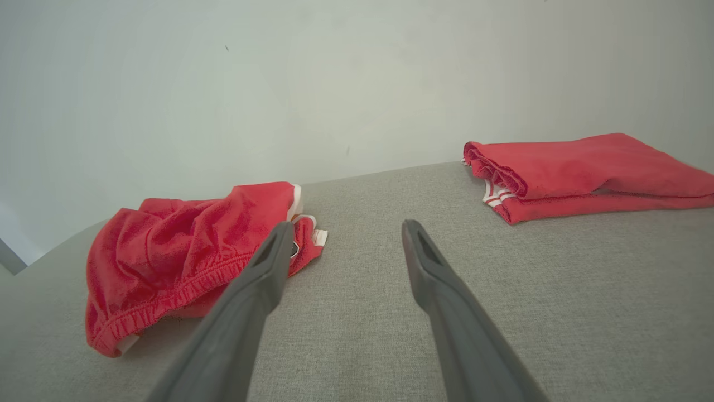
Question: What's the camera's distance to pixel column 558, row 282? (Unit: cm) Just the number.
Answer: 19.7

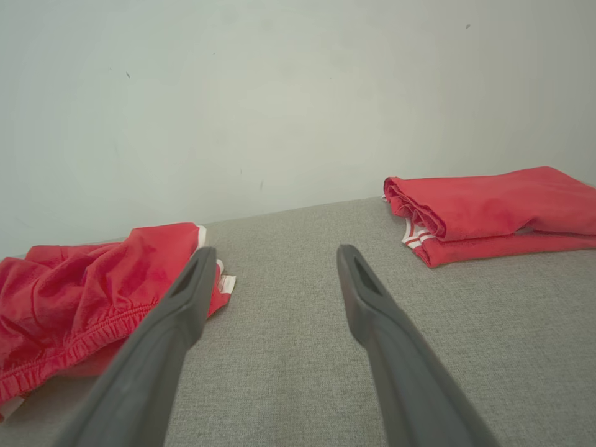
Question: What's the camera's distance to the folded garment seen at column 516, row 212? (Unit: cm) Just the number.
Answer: 26.7

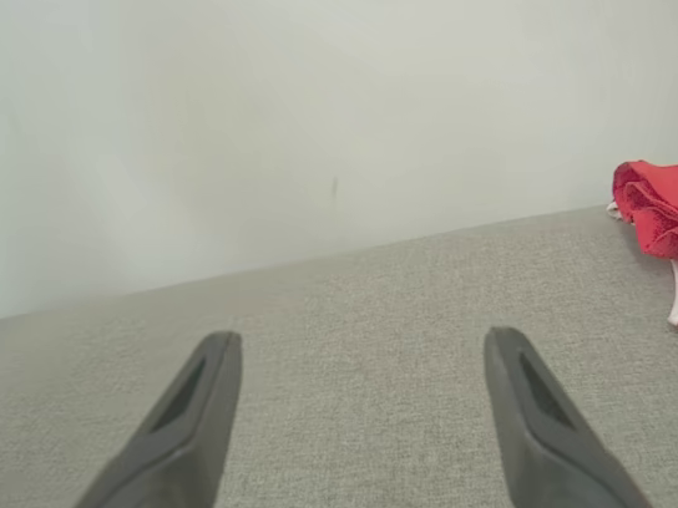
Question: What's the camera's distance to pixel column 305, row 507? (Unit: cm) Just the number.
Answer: 20.9

